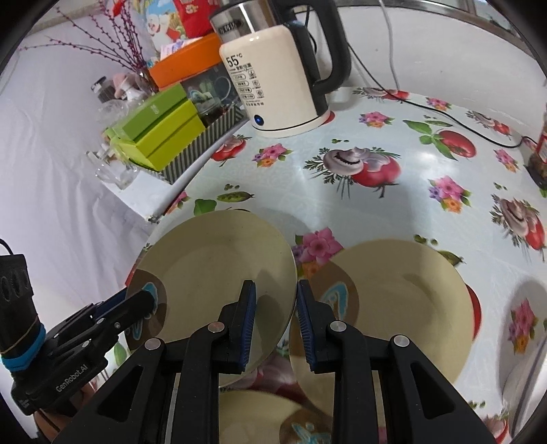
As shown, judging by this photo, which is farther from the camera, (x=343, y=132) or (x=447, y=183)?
(x=343, y=132)

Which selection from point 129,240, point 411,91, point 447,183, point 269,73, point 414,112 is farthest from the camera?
point 129,240

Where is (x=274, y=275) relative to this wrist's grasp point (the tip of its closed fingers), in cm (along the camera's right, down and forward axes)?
(0.0, -0.8, 0.8)

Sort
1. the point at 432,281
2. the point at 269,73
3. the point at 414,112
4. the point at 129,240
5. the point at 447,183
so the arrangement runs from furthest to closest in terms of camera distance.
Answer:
the point at 129,240, the point at 414,112, the point at 269,73, the point at 447,183, the point at 432,281

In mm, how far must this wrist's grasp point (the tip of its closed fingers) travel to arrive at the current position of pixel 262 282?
14

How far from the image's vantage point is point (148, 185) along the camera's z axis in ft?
1.337

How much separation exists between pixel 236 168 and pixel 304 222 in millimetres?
154

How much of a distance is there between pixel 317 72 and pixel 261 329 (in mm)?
329

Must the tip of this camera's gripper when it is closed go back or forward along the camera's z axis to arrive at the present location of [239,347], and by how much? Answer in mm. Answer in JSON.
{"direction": "back", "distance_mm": 61}

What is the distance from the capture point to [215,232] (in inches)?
6.74

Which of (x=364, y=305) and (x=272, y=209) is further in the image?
(x=272, y=209)

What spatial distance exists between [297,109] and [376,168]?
0.485 ft

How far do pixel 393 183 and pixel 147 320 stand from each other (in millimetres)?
279

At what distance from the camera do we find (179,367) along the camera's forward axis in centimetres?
6.2

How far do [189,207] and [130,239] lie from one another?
2.987 feet

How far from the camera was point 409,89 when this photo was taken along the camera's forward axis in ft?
1.028

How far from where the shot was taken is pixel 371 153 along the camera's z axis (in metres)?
0.238

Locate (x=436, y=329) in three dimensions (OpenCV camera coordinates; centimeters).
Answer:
(12.6, 7.5, 11.2)

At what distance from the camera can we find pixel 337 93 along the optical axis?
1.171ft

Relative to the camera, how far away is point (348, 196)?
21.4cm

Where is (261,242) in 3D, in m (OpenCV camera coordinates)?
(-0.008, 0.007, 0.152)

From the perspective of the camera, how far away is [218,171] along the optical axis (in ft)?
1.047

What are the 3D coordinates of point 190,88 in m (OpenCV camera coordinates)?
(-0.204, -0.356, 0.404)

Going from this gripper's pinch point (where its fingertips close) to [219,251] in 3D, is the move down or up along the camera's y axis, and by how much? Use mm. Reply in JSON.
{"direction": "up", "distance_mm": 21}

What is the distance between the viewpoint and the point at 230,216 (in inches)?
6.75

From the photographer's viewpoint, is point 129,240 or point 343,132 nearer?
point 343,132

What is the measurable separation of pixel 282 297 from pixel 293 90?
0.273m
